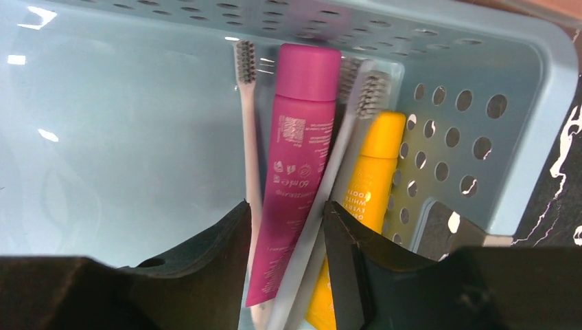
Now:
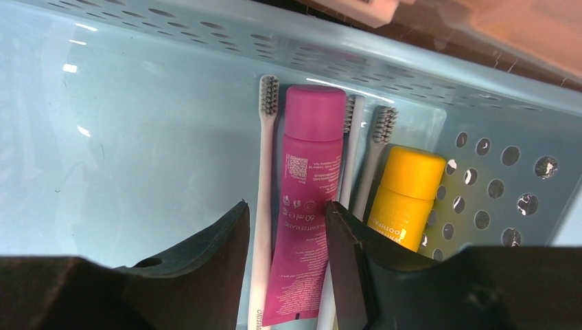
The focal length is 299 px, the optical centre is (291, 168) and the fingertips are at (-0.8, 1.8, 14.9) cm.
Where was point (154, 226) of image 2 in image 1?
[130, 219]
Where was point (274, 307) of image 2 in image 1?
[260, 284]
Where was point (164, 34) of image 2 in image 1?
[121, 8]
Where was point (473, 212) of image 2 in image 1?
[434, 165]
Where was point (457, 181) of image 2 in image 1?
[417, 135]
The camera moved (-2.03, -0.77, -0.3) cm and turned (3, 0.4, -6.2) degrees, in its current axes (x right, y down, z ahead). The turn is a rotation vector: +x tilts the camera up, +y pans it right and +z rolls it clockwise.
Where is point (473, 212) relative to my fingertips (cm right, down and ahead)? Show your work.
In image 1: (434, 165)
Lens distortion: small
Corrected for the turn = (434, 165) rotated by (-3, -0.4, 6.2) degrees = (430, 196)
Disparity in x = 430 − 473 = -43 px
Pixels from centre = 430 − 291 = 139 px
Depth = (focal length × move right − pixels from centre × move ahead) ÷ disparity = (299 × (-2.03) − 139 × (-0.3)) ÷ (-43) = (-606.97 − (-41.7)) ÷ (-43) = -565.27 ÷ (-43) = 13.1 cm
Right of the camera = (x − centre x) × depth ÷ focal length = (473 − 291) × 13.1 ÷ 299 = 8.0 cm
Down from the camera = (y − centre y) × depth ÷ focal length = (212 − 168) × 13.1 ÷ 299 = 1.9 cm
From the fingertips = (right, down, depth) − fingertips = (8.0, 1.9, 13.1) − (-0.8, 1.8, 14.9) = (8.8, 0.1, -1.8) cm
Is that point where the fingertips would close? no
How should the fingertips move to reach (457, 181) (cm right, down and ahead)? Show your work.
In image 1: (417, 135)
Lens distortion: small
Corrected for the turn = (417, 135) rotated by (-3, -0.4, 6.2) degrees = (416, 164)
Disparity in x = 416 − 457 = -41 px
Pixels from centre = 416 − 291 = 125 px
Depth = (focal length × move right − pixels from centre × move ahead) ÷ disparity = (299 × (-2.03) − 125 × (-0.3)) ÷ (-41) = (-606.97 − (-37.5)) ÷ (-41) = -569.47 ÷ (-41) = 13.9 cm
Right of the camera = (x − centre x) × depth ÷ focal length = (457 − 291) × 13.9 ÷ 299 = 7.7 cm
Down from the camera = (y − centre y) × depth ÷ focal length = (181 − 168) × 13.9 ÷ 299 = 0.6 cm
From the fingertips = (right, down, depth) − fingertips = (7.7, 0.6, 13.9) − (-0.8, 1.8, 14.9) = (8.5, -1.2, -1.0) cm
Is that point where the fingertips would close? no
